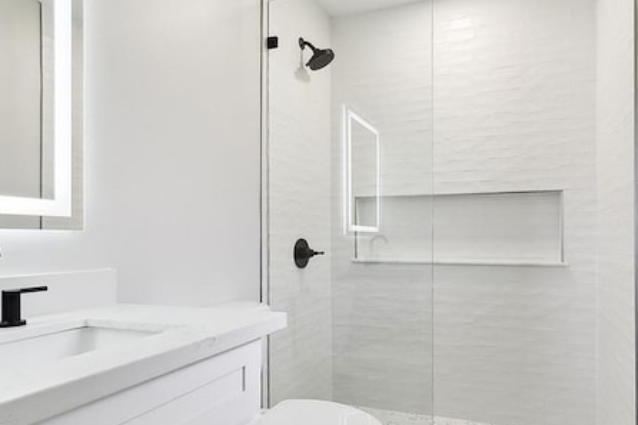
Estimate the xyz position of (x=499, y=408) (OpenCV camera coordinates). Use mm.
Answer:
(1037, 1121, 2514)

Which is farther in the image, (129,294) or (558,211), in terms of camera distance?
(558,211)

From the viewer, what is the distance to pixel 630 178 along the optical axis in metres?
1.72

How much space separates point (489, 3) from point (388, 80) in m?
0.98

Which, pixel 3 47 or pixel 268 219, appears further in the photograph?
pixel 268 219

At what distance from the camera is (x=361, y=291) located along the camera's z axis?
2.18 meters

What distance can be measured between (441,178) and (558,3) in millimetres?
1139

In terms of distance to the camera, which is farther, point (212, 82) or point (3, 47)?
point (212, 82)

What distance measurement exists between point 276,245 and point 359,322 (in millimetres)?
542

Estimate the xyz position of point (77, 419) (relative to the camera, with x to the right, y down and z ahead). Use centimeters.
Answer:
(-32, 28, 64)

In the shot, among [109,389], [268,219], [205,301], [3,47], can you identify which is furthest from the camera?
[268,219]

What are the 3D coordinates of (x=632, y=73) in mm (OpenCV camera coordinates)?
(1196, -529, 1672)

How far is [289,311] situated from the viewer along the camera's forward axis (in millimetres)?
2245

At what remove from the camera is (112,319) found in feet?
3.73

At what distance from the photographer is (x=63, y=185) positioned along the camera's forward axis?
1320mm

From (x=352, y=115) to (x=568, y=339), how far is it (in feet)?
5.51

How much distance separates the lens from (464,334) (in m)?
2.62

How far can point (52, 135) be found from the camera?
1.31 meters

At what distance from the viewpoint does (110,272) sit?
1.42m

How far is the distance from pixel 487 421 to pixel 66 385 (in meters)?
2.51

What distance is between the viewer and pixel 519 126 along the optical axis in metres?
2.55

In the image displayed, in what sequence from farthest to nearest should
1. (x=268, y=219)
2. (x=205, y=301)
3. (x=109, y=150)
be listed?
(x=268, y=219)
(x=205, y=301)
(x=109, y=150)

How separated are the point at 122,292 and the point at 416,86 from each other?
151 centimetres
